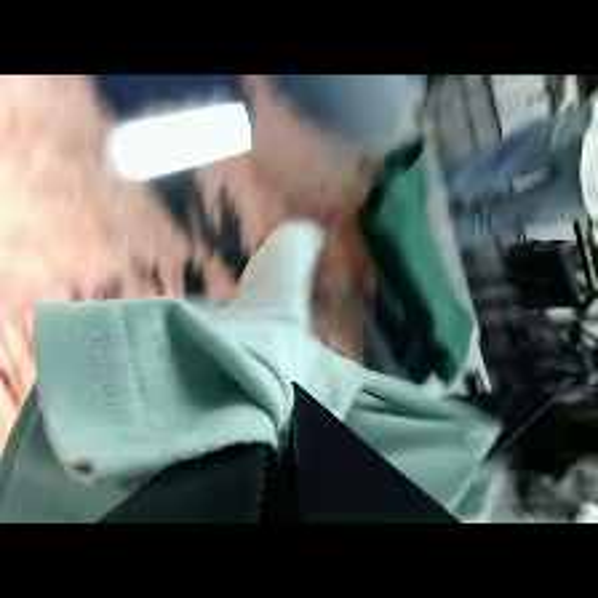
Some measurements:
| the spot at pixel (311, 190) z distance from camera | 32.1in |
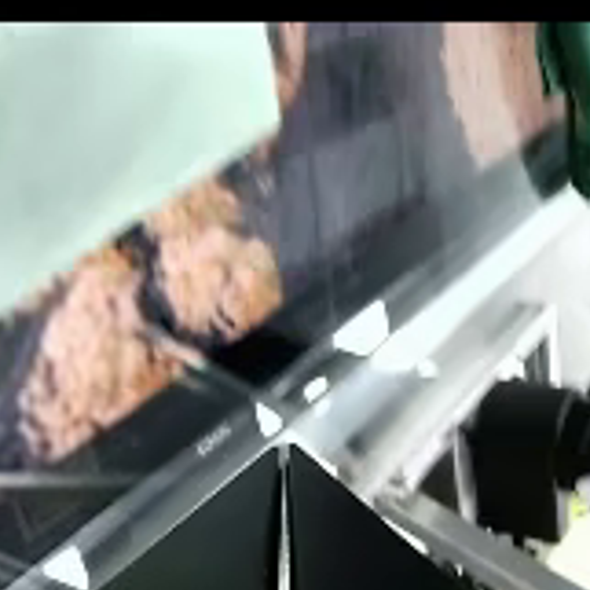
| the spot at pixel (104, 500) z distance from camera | 18.3in |
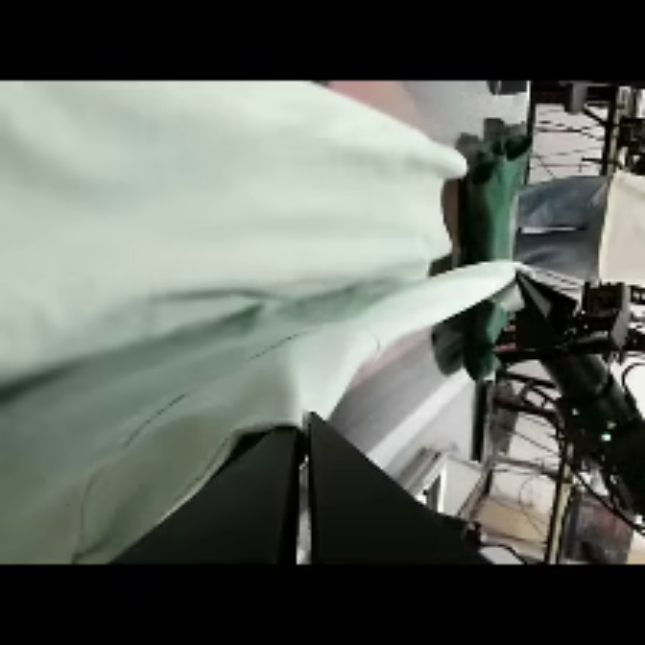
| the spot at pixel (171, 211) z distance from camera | 14.6in |
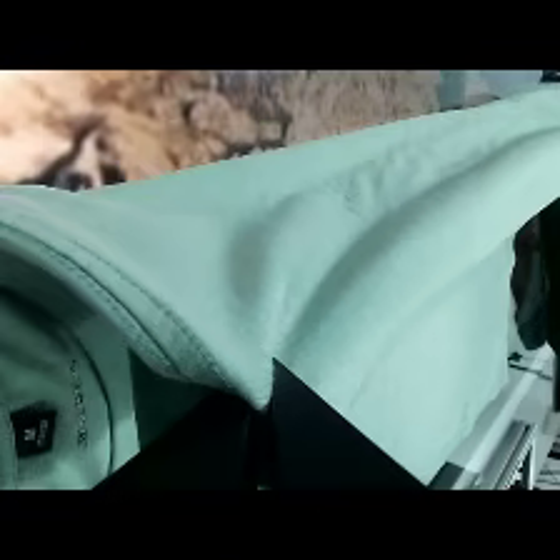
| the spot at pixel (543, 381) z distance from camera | 40.8in |
